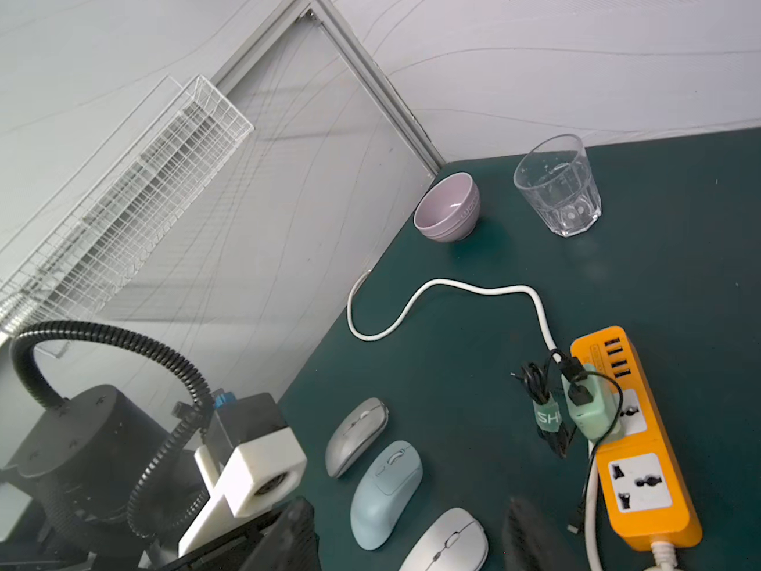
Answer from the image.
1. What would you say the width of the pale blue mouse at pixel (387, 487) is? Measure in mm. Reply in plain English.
Approximately 55 millimeters.
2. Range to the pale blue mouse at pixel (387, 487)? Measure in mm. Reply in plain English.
Maybe 420 millimeters.
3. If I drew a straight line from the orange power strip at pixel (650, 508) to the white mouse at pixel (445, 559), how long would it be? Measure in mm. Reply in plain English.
175 millimeters
